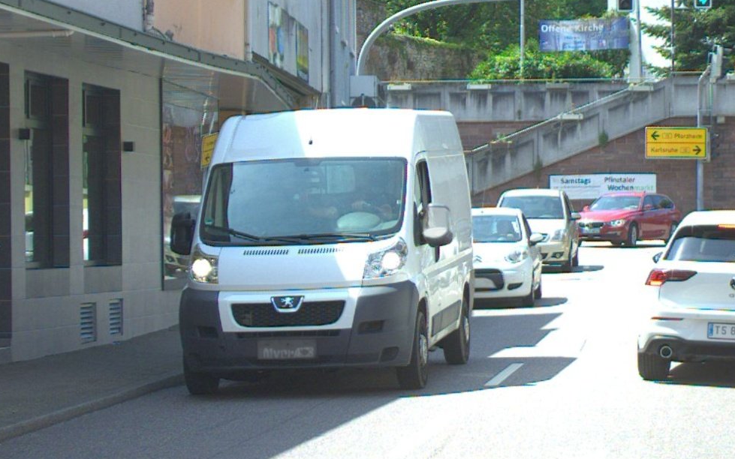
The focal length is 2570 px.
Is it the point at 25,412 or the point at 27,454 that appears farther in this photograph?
the point at 25,412

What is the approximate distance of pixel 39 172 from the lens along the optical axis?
24.4 meters

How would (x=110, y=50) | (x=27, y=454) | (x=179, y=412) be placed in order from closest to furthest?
(x=27, y=454), (x=179, y=412), (x=110, y=50)

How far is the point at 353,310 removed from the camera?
2139 centimetres

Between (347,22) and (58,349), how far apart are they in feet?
80.6

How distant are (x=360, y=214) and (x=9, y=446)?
19.8ft

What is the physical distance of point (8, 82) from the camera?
79.9ft

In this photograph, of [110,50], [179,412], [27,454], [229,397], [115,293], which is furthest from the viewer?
[115,293]

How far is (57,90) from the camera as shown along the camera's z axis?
1010 inches

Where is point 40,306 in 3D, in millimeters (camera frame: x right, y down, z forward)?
(-3094, 724, 24362)

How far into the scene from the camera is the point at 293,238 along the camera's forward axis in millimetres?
21911

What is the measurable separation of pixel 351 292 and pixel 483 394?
1453 millimetres

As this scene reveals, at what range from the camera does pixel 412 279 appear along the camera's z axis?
21.5 metres

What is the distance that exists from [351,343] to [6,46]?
472 cm

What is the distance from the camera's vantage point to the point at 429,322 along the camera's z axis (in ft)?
70.2

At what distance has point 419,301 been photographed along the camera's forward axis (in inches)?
848

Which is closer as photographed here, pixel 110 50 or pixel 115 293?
pixel 110 50

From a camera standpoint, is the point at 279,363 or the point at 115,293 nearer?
the point at 279,363

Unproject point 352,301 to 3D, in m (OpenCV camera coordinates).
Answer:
(-0.13, 0.59, 21.40)

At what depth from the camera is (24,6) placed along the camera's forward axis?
20.2 meters

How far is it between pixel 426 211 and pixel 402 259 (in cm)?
165

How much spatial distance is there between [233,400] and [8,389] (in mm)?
1848

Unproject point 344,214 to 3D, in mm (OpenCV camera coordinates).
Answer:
(-203, -136, 22549)
